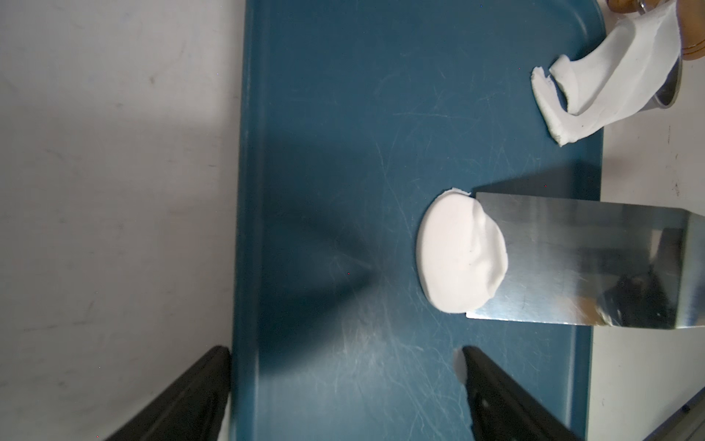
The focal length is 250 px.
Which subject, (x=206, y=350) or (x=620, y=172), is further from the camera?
(x=620, y=172)

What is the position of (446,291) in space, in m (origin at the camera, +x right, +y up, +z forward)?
(0.056, -0.040, 0.140)

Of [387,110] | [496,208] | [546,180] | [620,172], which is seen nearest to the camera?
[387,110]

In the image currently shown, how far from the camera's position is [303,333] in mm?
111

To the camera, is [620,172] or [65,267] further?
[620,172]

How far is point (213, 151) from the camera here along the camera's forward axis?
100 millimetres

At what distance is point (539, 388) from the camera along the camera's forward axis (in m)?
0.18

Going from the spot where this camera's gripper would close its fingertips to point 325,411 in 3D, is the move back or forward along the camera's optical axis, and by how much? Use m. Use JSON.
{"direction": "forward", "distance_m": 0.021}

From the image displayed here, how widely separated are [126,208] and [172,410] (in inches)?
2.60

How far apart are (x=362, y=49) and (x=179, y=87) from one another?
8.1 centimetres

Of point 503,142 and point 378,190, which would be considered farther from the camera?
point 503,142

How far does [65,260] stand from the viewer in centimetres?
8.3

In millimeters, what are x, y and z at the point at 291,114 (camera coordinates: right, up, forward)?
(-24, 40, 106)

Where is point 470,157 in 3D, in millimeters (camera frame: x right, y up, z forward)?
(74, 33, 149)

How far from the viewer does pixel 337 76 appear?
0.373ft

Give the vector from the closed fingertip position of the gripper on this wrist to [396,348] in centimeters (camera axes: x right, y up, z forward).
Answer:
(2.6, -1.5, 3.6)

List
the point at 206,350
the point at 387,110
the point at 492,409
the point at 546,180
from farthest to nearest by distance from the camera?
the point at 546,180, the point at 387,110, the point at 206,350, the point at 492,409

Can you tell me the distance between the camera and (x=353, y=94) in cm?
11.7

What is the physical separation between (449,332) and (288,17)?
171 millimetres

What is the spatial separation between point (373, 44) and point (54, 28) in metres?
0.12

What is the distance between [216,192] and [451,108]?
0.423 ft

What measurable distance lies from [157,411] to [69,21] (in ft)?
0.38

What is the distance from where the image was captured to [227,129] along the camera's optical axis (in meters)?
0.10

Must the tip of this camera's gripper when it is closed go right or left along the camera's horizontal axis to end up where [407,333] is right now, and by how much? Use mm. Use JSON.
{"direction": "right", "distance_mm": 32}

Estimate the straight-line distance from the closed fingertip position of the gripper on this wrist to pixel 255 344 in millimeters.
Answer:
39

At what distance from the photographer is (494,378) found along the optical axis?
79 millimetres

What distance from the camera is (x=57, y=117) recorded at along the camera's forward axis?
8.1 centimetres
